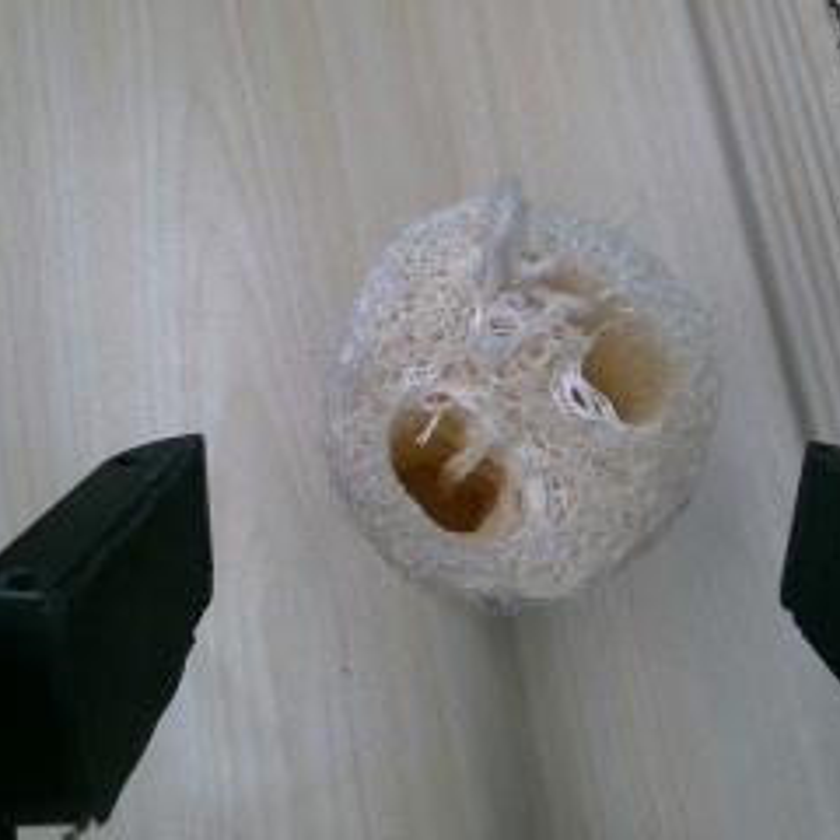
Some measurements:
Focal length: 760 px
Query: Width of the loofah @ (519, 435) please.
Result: Approx. 0.057 metres
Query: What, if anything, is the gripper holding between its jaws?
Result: Nothing
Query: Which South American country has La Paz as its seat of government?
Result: Bolivia
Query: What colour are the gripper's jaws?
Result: Black
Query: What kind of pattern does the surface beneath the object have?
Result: Wood grain
